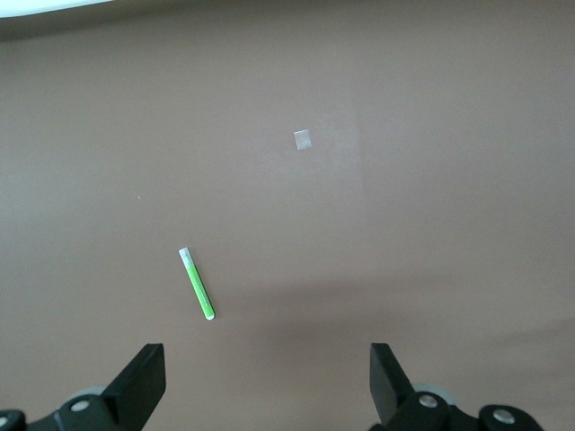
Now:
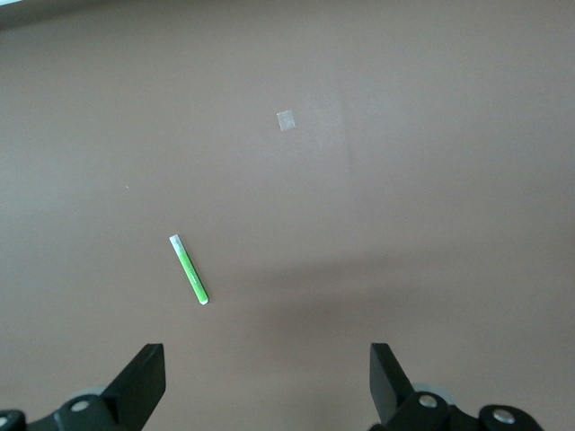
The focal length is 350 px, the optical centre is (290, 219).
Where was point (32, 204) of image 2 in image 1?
[41, 210]
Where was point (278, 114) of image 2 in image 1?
[295, 133]
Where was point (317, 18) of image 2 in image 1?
[338, 44]
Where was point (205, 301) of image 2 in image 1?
[211, 316]
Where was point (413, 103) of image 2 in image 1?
[428, 129]
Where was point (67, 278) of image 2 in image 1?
[70, 287]
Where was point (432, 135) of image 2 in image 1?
[446, 161]
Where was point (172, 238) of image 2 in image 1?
[181, 251]
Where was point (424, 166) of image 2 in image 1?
[437, 191]
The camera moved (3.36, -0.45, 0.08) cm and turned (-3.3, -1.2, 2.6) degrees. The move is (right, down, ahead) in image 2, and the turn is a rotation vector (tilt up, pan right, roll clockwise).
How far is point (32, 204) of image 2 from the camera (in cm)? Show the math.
Match in image 1: (41, 210)
Lens distortion: small
Corrected for the turn = (41, 210) rotated by (3.3, 1.2, -2.6) degrees = (51, 201)
Parallax in x = 51 - 32 = 19 px
Pixels from centre = 51 - 290 = -239 px
Depth = (focal length · move right - pixels from centre · move ahead) / parallax = (350 · 3.36 - (-239) · 0.08) / 19 = (1176 - (-19.12)) / 19 = 1195.12 / 19 = 62.9 cm
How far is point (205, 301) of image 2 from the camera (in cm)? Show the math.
Match in image 1: (211, 316)
Lens distortion: small
Corrected for the turn = (211, 316) rotated by (3.3, 1.2, -2.6) degrees = (224, 297)
Parallax in x = 224 - 205 = 19 px
Pixels from centre = 224 - 290 = -66 px
Depth = (focal length · move right - pixels from centre · move ahead) / parallax = (350 · 3.36 - (-66) · 0.08) / 19 = (1176 - (-5.28)) / 19 = 1181.28 / 19 = 62.2 cm
